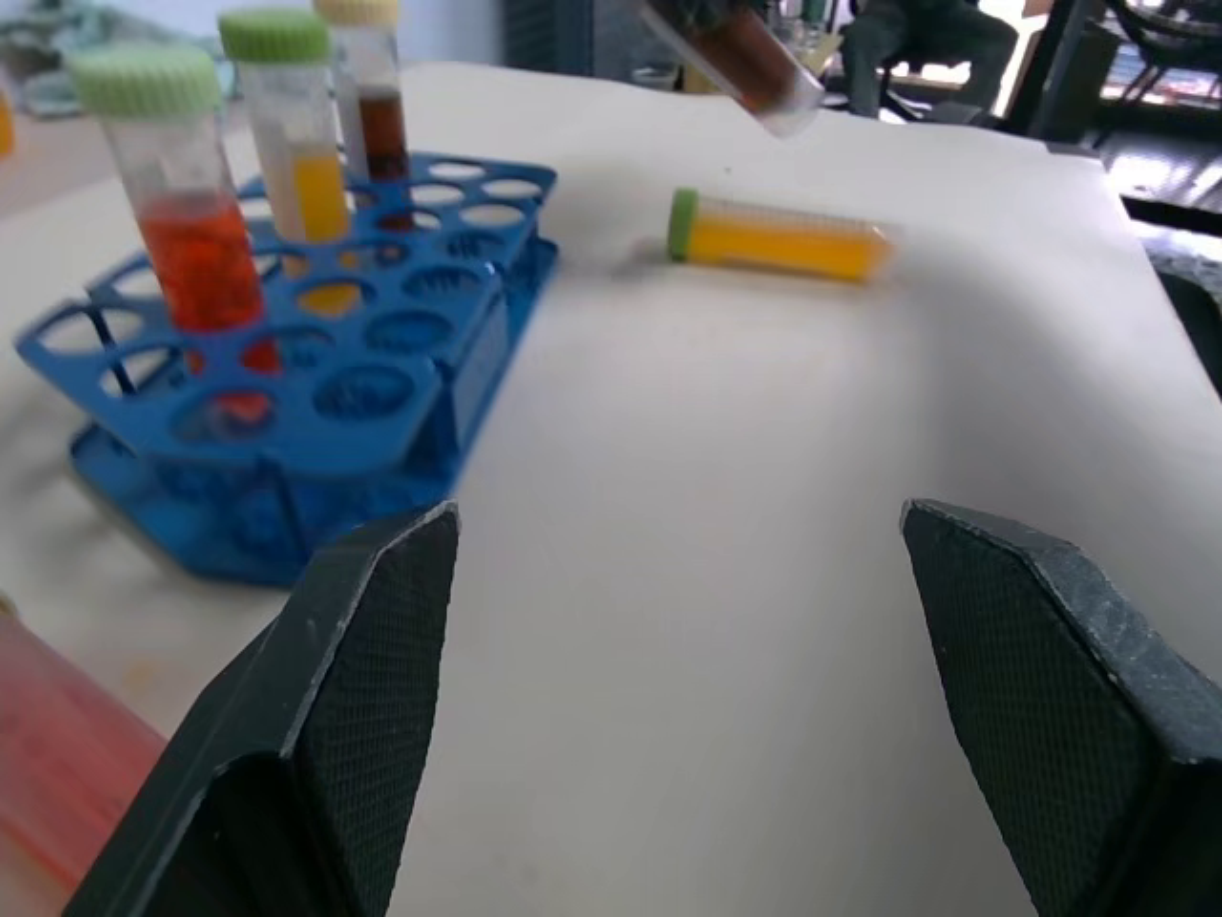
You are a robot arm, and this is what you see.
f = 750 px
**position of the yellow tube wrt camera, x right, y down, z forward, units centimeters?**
(5.6, -12.1, 38.6)

